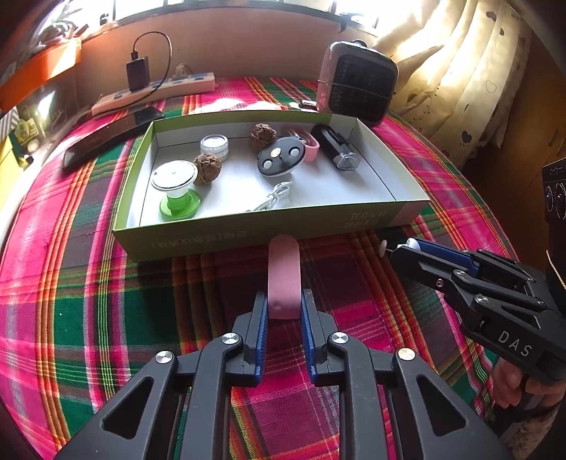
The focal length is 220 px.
Input: relative to the pink clip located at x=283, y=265, is the dark phone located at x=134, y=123 left or right in the picture?
Output: left
Input: Vertically in the frame, which direction is the dark phone from the pink clip: down or up?
Output: up
Input: The dark phone doesn't move, so does the pink clip have to travel farther from the camera or closer to the camera to get to it?
Output: farther
Input: Does the pink clip come in narrower than 1.7 in? Answer yes or no.
Output: yes
